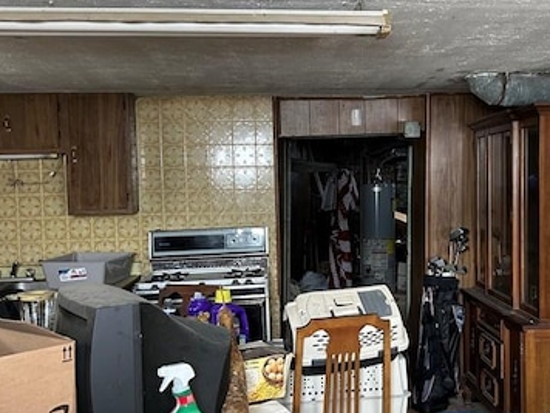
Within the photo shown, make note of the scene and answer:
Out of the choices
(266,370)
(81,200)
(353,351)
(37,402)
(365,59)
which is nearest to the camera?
(37,402)

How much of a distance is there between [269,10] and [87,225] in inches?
135

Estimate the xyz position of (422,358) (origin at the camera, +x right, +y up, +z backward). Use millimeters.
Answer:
(983, -1011, -4304)

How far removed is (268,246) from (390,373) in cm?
240

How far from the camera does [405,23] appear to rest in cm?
245

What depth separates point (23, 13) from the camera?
6.18 feet

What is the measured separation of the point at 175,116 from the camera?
500cm

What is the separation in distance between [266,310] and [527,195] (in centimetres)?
190

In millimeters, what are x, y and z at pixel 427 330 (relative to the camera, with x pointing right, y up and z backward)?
(1014, -826, -4303)

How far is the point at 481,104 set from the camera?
4.68 m

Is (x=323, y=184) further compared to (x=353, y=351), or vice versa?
(x=323, y=184)

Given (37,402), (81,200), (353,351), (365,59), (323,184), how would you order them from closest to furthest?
(37,402), (353,351), (365,59), (81,200), (323,184)

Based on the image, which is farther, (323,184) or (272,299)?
(323,184)

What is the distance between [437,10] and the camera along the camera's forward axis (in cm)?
222

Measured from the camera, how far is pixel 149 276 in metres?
4.85

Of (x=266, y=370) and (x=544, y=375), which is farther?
(x=544, y=375)

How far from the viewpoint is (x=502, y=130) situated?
3.84 meters

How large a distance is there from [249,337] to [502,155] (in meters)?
2.00

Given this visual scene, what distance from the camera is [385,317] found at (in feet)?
9.28

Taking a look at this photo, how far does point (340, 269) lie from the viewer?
734 centimetres

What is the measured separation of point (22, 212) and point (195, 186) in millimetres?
1260

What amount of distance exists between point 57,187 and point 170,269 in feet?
3.36

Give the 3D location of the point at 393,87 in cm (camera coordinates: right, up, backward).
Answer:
(79, 79, -436)
